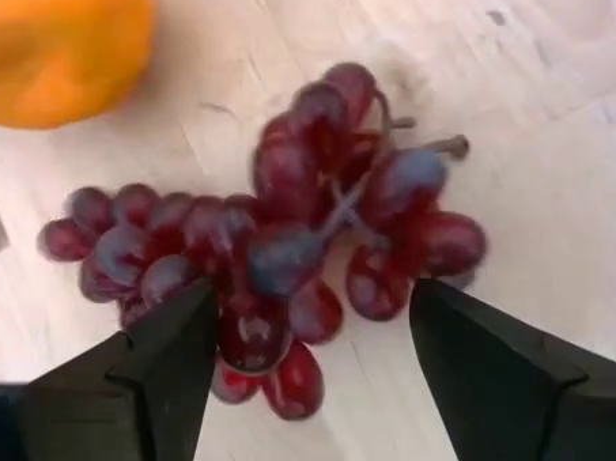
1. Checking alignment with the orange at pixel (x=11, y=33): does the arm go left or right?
left
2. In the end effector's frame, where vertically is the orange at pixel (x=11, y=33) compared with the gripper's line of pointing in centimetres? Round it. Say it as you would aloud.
six centimetres up
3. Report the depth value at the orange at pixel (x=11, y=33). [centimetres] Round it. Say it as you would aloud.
eleven centimetres
